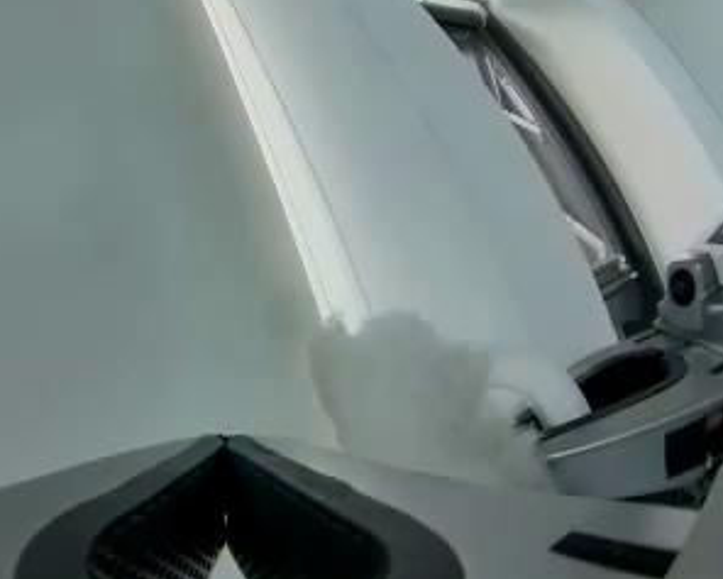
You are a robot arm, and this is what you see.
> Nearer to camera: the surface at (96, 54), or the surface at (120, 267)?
the surface at (120, 267)
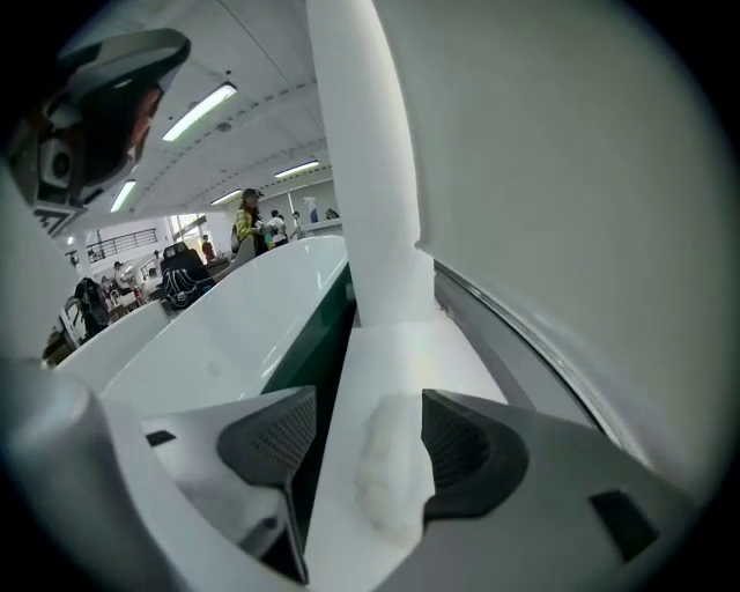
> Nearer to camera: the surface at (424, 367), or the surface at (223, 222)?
the surface at (424, 367)
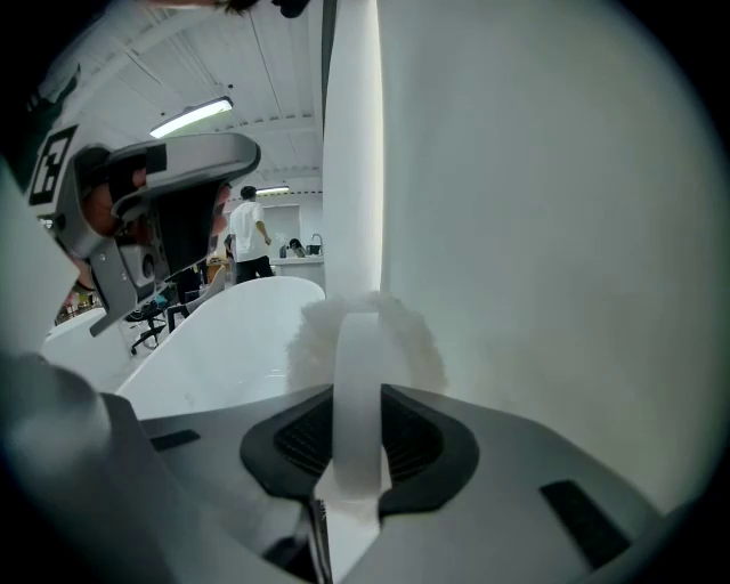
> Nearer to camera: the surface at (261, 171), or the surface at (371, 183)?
the surface at (371, 183)
